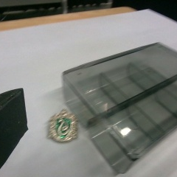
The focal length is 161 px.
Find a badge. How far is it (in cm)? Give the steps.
Position in the image: (62, 125)
Edge pixels: (62, 109), (62, 141)
Apparent size = 141 - 109 = 32 px
Actual size ≈ 3.7 cm
Distance = focal length * actual size / apparent size = 161 * 3.7 / 32 = 18.6 cm
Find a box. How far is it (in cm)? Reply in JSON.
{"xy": [143, 99], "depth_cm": 23.0}
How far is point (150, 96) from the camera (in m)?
0.24
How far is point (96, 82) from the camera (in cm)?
24.4
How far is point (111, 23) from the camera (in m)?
0.44
